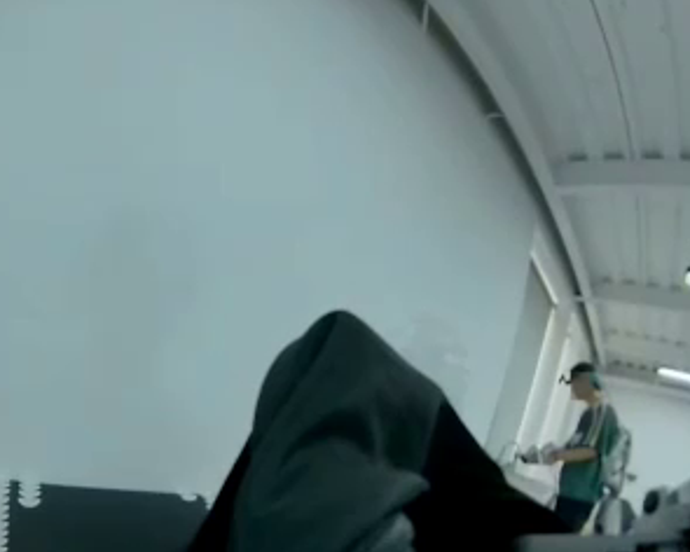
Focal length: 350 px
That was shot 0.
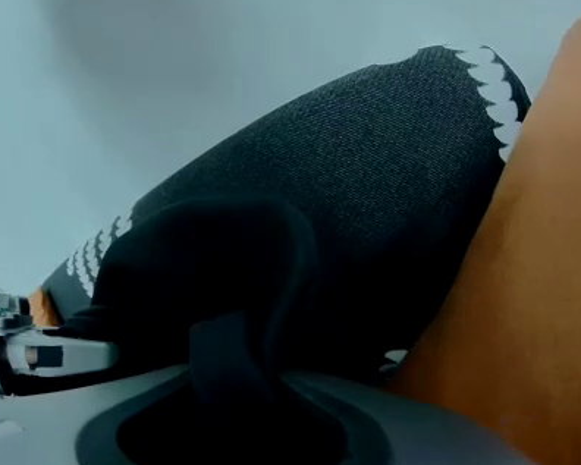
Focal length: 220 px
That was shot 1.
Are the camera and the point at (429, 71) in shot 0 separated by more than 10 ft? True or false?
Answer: false
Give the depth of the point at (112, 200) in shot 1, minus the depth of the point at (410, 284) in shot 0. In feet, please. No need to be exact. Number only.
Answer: -5
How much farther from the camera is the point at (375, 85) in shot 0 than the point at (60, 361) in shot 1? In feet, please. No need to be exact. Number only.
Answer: 5
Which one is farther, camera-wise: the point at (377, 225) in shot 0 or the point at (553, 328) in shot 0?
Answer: point at (553, 328) in shot 0
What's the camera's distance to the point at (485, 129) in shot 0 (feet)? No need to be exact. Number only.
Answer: 8
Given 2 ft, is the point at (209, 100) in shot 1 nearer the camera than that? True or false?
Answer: true
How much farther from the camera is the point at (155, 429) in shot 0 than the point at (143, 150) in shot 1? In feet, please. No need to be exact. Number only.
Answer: 2
